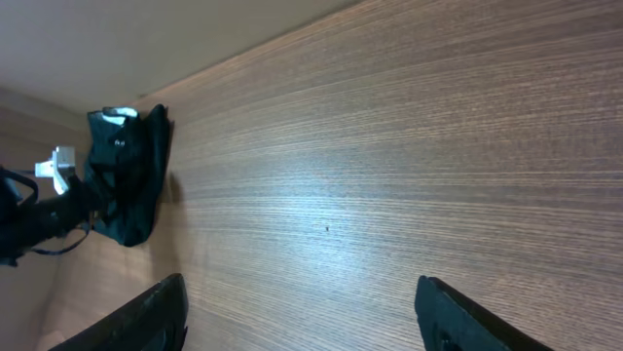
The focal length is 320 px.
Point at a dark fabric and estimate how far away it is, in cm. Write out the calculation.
Pixel: (127, 160)
Edge pixels: (121, 243), (129, 118)
Size in pixels = sqrt((129 - 121)^2 + (243 - 118)^2) = 125 px
Real size: about 22.1 cm
Distance = focal length * real size / size in pixels = 320 * 22.1 / 125 = 56.6 cm
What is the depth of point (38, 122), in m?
0.819
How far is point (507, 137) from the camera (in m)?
0.242
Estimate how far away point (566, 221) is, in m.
0.209
